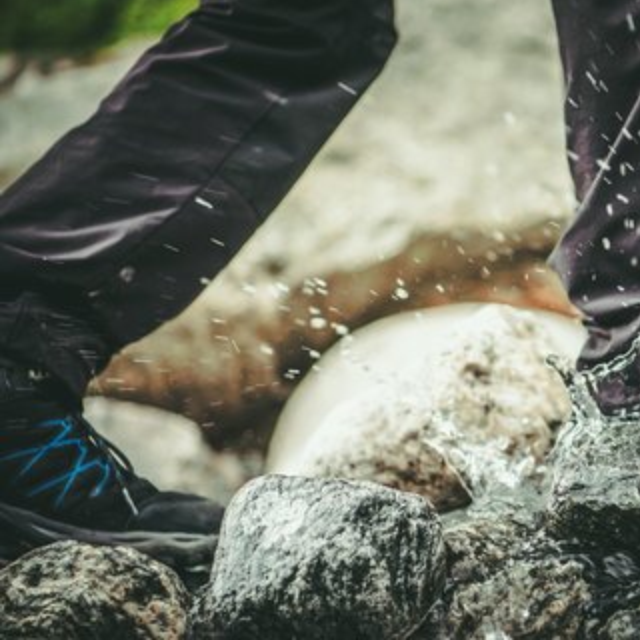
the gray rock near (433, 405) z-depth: 52.0 inches
